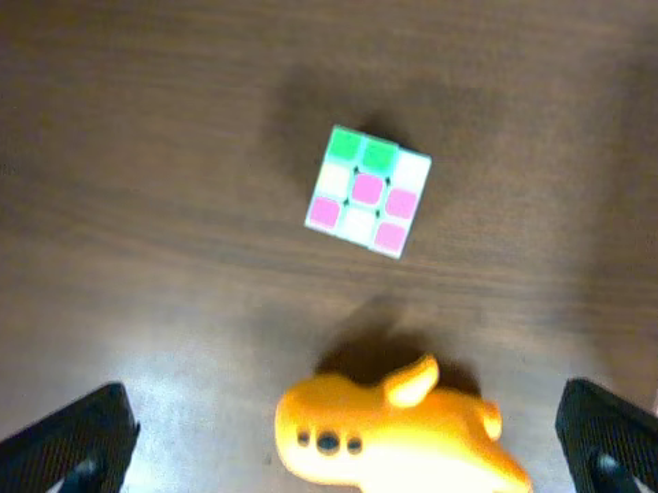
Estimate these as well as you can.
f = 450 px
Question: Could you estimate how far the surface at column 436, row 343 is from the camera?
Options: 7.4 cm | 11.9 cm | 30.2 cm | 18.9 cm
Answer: 30.2 cm

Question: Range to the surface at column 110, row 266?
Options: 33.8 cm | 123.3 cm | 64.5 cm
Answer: 33.8 cm

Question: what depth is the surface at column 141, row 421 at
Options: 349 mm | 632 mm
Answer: 349 mm

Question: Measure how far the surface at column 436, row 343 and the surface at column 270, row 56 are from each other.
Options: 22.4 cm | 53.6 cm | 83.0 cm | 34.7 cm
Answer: 22.4 cm

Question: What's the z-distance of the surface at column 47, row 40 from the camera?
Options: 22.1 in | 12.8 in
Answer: 12.8 in

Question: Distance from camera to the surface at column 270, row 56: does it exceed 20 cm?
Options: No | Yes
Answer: Yes

